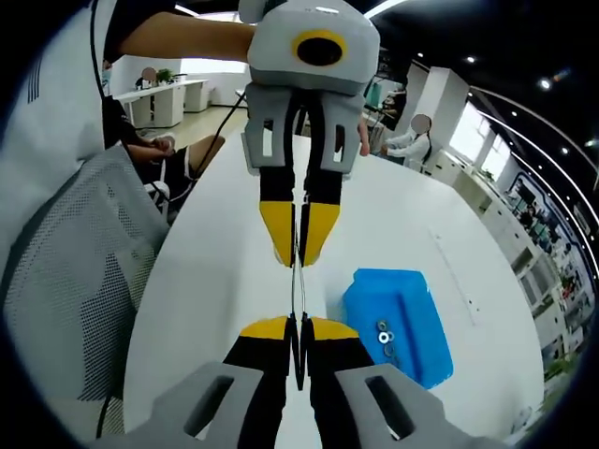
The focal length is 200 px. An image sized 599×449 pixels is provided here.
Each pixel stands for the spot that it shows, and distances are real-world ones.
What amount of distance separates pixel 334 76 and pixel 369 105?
76.77 inches

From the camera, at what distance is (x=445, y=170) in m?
2.563

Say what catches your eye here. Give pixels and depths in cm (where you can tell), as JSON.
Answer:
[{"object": "container", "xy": [412, 359], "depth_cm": 19.6}, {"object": "tweezers", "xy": [298, 291]}]

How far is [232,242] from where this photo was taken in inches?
10.94

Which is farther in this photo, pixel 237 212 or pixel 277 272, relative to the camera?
pixel 237 212

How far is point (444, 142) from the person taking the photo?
327.9 centimetres

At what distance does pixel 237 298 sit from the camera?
0.219m

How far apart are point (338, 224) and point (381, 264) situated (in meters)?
0.109

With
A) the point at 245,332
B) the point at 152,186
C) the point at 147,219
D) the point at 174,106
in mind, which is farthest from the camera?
the point at 174,106

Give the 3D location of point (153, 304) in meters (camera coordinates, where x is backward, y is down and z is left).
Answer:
(-0.175, 0.091, 0.178)

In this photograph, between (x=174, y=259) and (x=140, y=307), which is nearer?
(x=140, y=307)

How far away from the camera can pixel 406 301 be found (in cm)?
26.1

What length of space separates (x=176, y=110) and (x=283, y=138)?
3.589m

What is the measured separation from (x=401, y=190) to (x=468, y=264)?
1.048ft

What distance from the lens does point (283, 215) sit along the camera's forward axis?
12.3 cm

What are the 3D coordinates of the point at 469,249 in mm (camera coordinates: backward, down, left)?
(-452, 65, -524)

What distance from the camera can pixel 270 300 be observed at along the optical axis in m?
0.229

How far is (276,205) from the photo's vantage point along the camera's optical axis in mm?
121
